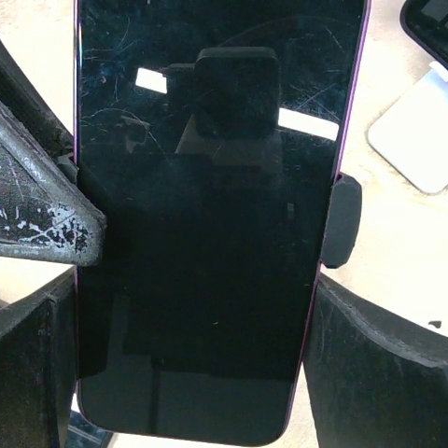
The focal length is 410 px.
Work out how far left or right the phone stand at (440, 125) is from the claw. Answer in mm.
Looks like 178 millimeters to the right.
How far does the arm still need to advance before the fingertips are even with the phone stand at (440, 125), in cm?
That'd be 15.8 centimeters.
